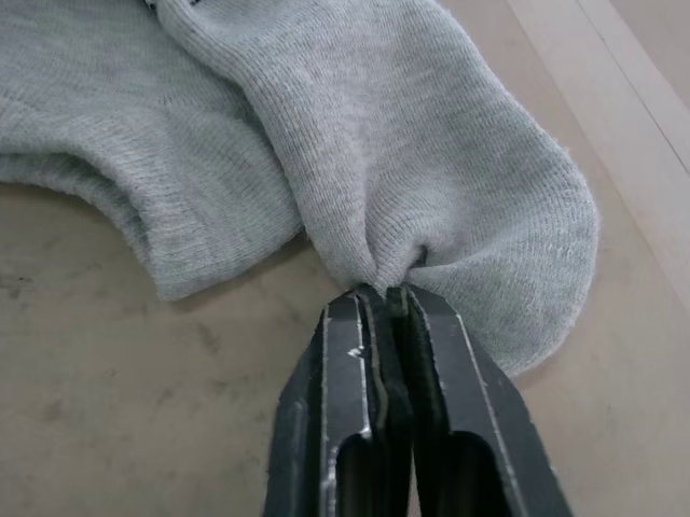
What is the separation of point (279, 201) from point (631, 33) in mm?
167

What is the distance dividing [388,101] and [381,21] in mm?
24

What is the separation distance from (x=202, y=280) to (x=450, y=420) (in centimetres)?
6.0

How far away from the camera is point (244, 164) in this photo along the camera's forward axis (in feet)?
0.32

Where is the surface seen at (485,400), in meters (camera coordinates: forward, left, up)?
(0.060, -0.020, -0.021)

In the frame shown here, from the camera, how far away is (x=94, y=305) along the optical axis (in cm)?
9.6

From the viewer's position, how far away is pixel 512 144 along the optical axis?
4.39 inches

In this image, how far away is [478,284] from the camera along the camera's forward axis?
95 millimetres

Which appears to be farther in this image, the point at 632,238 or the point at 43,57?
the point at 632,238

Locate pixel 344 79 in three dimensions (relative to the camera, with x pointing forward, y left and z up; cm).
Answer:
(10.8, 0.0, 4.5)

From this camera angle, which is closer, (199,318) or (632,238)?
(199,318)

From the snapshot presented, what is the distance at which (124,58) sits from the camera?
10.6 centimetres

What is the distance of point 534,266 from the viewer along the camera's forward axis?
9.6 cm

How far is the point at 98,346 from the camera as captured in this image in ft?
0.31

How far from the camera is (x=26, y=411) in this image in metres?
0.09

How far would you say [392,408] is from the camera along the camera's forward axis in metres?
0.06

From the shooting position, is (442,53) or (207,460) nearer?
(207,460)

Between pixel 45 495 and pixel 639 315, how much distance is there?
148mm

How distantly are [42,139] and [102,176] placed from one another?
1.3 centimetres

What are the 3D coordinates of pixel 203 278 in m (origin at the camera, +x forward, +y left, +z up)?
(0.092, 0.030, -0.005)

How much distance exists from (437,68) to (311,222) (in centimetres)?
6.2
